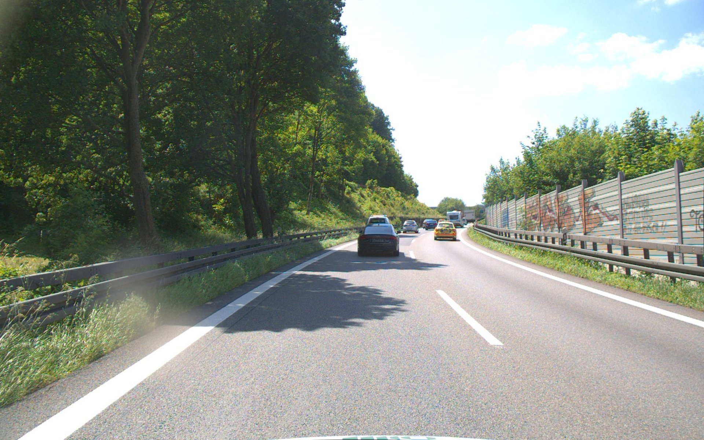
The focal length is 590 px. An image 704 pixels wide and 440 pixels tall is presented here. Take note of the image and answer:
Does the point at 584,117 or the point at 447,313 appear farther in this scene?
the point at 584,117

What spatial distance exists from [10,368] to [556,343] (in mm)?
6198

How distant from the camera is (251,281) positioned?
585 inches

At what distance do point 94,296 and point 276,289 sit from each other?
5.61 metres

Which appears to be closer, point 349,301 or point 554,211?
point 349,301

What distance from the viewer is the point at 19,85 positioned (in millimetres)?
17003

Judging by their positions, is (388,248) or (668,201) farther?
(388,248)

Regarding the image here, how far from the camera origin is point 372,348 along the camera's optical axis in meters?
7.13

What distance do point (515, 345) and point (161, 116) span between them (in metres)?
24.7

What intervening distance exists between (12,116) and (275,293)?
8419 millimetres

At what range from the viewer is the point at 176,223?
37490mm

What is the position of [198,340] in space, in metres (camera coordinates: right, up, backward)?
(-2.02, -1.50, -7.50)

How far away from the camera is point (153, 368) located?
6.05m

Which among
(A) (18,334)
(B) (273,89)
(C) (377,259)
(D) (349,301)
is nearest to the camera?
(A) (18,334)

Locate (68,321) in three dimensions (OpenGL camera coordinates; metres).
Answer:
(-3.39, -1.17, -6.94)

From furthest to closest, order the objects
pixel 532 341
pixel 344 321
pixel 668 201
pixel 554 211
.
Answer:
pixel 554 211 > pixel 668 201 > pixel 344 321 > pixel 532 341

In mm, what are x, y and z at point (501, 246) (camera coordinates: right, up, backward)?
(8230, -1650, -33856)

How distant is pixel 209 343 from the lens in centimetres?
732

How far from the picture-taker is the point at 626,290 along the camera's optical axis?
14.6 metres

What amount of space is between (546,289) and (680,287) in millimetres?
2895

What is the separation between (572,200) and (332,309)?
1913cm

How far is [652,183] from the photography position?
60.7 feet

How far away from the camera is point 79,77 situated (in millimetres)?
15497
